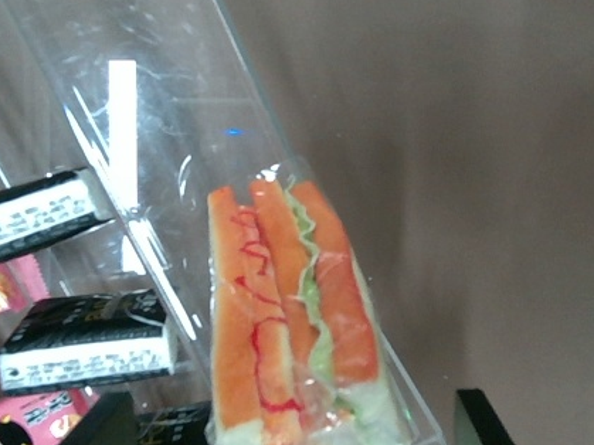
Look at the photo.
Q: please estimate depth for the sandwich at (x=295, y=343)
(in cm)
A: Approx. 15.8 centimetres.
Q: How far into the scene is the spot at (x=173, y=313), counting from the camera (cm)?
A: Approx. 25.9 centimetres.
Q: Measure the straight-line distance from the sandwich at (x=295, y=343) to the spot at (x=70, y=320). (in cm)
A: Approx. 14.9 centimetres.
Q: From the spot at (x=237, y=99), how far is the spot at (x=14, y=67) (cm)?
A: Approx. 20.4 centimetres.
